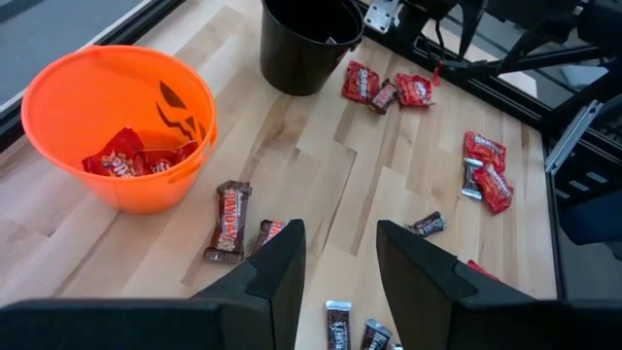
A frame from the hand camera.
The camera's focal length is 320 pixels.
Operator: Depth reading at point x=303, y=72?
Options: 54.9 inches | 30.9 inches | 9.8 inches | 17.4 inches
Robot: 17.4 inches
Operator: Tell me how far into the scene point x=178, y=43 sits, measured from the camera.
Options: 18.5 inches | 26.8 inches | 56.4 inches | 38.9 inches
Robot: 18.5 inches
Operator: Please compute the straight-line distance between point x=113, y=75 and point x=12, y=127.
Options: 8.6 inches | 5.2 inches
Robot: 5.2 inches
